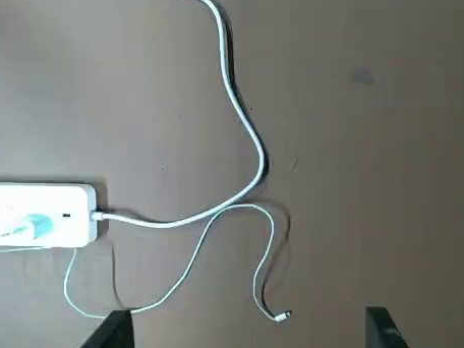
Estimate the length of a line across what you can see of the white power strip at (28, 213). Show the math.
Physical span ≈ 9.2 cm
Edges: (27, 247), (29, 183)
Span in pixels = sqrt((29 - 27)^2 + (247 - 183)^2) = 64 px
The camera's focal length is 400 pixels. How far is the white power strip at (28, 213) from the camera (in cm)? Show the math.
Depth = focal length * physical span / span in pixels = 400 * 9.2 / 64 = 57.5 cm
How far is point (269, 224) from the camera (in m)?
0.581
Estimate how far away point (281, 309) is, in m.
0.595
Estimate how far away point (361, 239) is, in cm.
58.3
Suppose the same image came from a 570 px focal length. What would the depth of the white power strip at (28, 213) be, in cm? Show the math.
Depth = focal length * physical span / span in pixels = 570 * 9.2 / 64 = 81.9 cm
